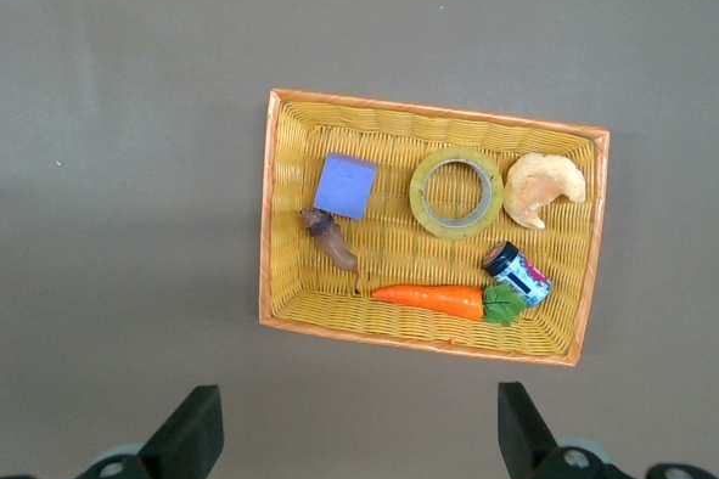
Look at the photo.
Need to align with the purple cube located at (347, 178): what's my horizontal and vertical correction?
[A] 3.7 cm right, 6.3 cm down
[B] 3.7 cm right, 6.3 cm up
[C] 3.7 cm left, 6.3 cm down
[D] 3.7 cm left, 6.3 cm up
D
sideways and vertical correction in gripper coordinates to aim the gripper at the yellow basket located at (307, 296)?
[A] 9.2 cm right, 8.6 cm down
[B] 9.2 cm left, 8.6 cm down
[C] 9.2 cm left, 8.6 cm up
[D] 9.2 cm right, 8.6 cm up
B
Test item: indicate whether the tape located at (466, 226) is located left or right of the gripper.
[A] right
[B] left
A
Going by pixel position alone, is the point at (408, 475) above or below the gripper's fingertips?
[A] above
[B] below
B
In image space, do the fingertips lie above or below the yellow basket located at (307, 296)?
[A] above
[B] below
B
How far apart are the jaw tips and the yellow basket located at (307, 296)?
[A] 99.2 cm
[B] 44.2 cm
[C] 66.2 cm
B
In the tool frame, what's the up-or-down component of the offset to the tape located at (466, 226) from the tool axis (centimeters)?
0.8 cm up
